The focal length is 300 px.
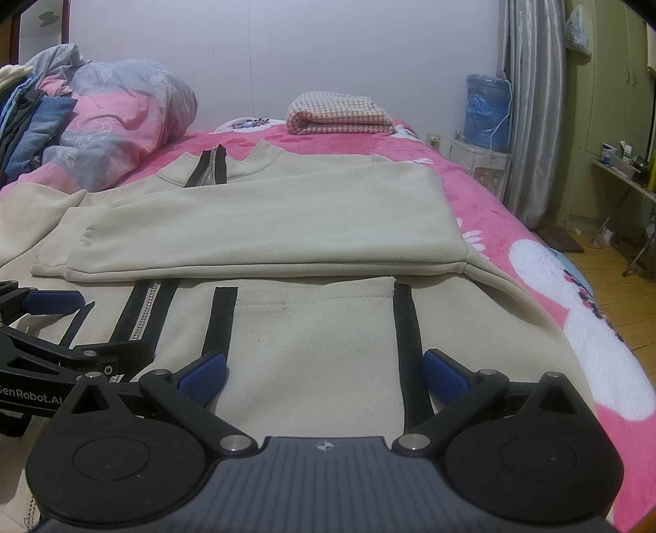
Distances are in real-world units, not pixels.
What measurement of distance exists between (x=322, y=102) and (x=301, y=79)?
875 millimetres

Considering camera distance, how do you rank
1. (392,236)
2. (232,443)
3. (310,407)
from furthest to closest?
(392,236) → (310,407) → (232,443)

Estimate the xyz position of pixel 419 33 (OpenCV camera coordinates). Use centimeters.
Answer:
(47.2, -124.8, 110.4)

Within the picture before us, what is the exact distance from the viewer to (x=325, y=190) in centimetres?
29.6

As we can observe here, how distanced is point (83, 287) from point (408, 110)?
1607 mm

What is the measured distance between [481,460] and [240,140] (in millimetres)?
725

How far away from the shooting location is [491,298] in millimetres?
165

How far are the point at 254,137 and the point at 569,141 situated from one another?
5.017 ft

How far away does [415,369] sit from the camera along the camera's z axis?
145mm

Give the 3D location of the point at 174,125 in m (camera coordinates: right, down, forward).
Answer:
(-0.371, -0.385, 0.616)

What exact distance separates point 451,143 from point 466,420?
1.75 m

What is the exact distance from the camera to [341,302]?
18.0 cm

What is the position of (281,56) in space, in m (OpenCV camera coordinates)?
(-0.219, -1.121, 1.212)

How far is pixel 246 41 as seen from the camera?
1.15m

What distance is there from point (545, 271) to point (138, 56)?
1.95m

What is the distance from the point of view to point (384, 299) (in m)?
0.18

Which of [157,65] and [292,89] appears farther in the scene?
[292,89]

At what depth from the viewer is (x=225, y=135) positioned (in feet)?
2.22

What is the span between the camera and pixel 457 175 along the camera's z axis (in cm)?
37.5

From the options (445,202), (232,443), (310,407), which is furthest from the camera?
(445,202)

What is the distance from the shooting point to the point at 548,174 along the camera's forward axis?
3.686ft

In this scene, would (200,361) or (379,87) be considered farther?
(379,87)

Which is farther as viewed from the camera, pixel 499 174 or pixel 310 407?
pixel 499 174
